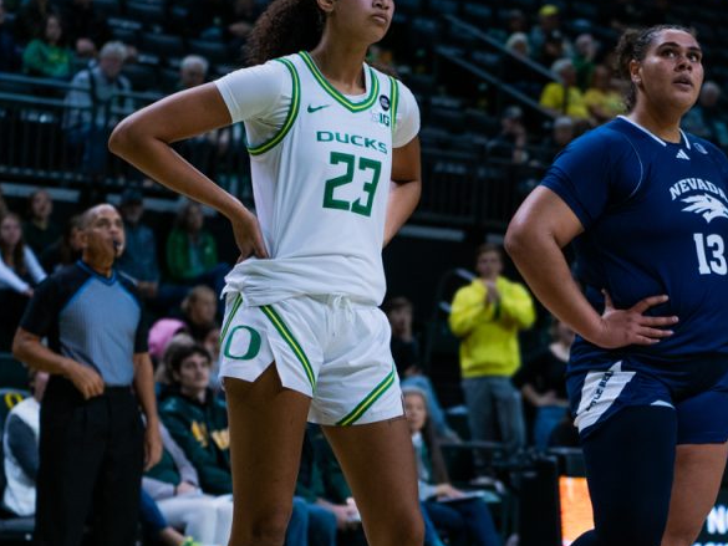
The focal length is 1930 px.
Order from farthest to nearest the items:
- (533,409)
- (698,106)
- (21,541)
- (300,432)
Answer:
(698,106)
(533,409)
(21,541)
(300,432)

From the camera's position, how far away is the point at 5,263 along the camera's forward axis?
42.4 ft

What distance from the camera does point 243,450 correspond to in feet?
14.7

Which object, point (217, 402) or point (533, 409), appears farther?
point (533, 409)

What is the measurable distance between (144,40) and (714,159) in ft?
38.3

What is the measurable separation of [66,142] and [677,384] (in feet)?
32.3

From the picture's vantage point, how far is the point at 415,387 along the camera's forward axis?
1215cm

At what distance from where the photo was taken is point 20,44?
49.8 ft

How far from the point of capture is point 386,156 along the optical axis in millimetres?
4723

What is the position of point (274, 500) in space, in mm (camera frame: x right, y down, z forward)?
(-207, 525, 4447)

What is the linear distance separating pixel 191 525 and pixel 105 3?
7312mm

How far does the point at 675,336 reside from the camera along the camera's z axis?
16.3 feet

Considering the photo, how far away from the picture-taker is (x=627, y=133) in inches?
202

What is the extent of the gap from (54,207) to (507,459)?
158 inches

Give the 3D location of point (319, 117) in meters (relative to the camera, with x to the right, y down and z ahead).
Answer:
(-0.10, -0.37, 4.59)

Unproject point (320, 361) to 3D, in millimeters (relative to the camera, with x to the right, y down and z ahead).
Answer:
(-101, 206, 4506)

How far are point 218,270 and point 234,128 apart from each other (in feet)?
6.61

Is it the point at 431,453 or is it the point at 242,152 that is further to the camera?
the point at 242,152

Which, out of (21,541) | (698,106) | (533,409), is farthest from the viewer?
(698,106)

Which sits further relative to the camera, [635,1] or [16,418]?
[635,1]

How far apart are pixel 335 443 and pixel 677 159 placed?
1277 mm

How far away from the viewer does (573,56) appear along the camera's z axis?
1995 cm

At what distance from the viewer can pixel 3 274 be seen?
12758 mm
